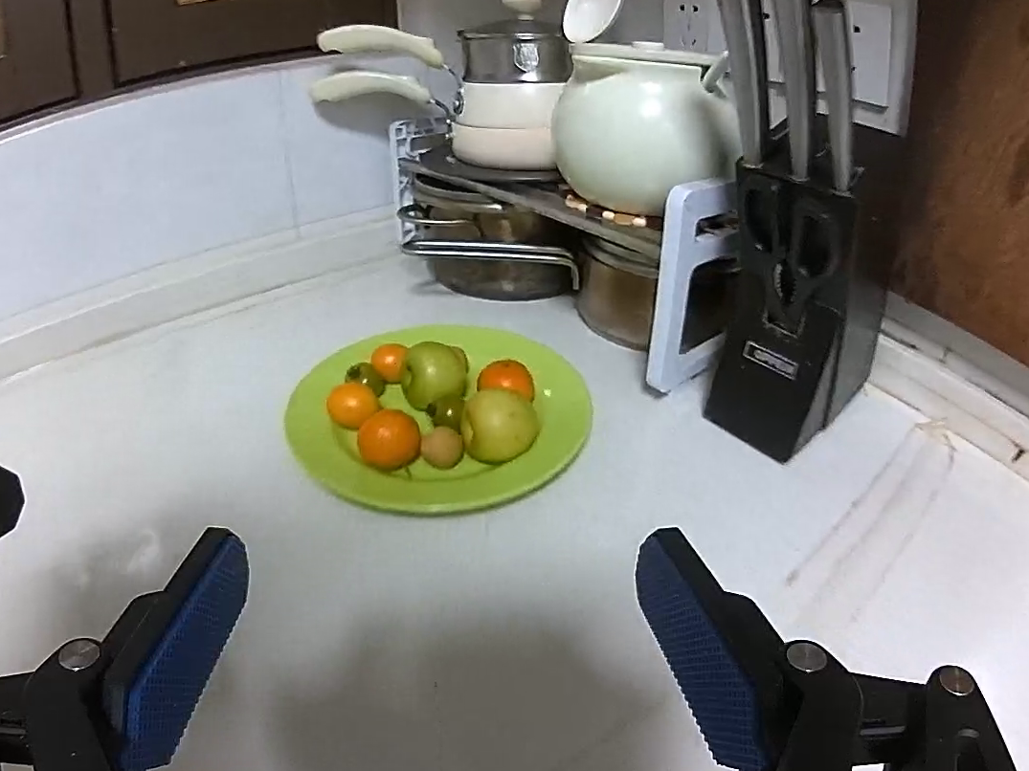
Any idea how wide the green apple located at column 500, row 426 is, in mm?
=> 49 millimetres
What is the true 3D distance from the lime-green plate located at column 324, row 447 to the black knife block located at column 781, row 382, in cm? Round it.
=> 32 centimetres
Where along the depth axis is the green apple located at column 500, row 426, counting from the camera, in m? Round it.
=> 0.37 metres
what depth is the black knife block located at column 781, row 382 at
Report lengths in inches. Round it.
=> 14 inches
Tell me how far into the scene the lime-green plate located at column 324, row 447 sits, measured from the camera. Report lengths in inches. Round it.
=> 16 inches
